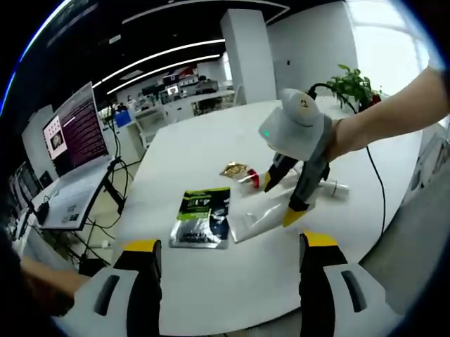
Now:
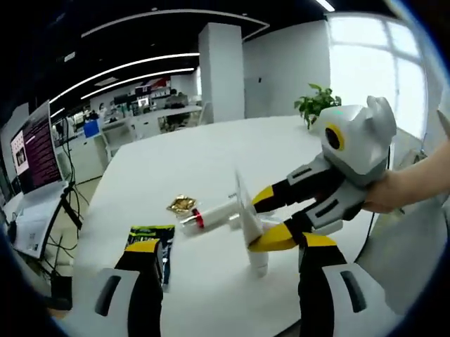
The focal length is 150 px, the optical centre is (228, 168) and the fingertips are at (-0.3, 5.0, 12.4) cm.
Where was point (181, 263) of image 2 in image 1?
[238, 220]
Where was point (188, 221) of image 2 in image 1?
[245, 180]
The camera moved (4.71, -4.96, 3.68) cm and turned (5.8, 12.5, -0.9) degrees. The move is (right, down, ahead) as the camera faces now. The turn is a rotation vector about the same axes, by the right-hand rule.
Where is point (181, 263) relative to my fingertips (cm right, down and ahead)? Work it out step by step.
Match in image 1: (238, 220)
Lens distortion: too large to triangulate
Estimated depth ≈ 22.9 cm
Right of the camera ≈ -8.9 cm
Down from the camera ≈ 17.8 cm
Offset = (right, down, depth) − fingertips = (-8.9, 17.8, 22.9) − (-0.3, 5.0, 12.4) = (-8.6, 12.8, 10.5) cm
Between the fingers? no
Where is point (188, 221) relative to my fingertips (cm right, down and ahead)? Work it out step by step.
Match in image 1: (245, 180)
Lens distortion: too large to triangulate
Estimated depth ≈ 28.7 cm
Right of the camera ≈ -8.1 cm
Down from the camera ≈ 10.9 cm
Offset = (right, down, depth) − fingertips = (-8.1, 10.9, 28.7) − (-0.3, 5.0, 12.4) = (-7.8, 5.9, 16.3) cm
Between the fingers? no
